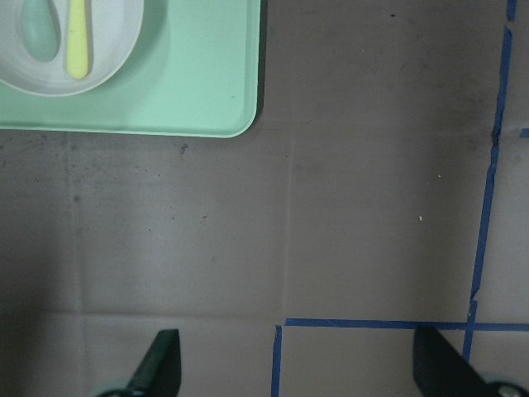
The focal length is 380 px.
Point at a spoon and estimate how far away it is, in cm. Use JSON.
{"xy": [41, 33], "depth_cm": 40.8}
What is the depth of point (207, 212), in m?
0.449
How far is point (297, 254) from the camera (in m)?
0.460
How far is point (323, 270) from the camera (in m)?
0.464
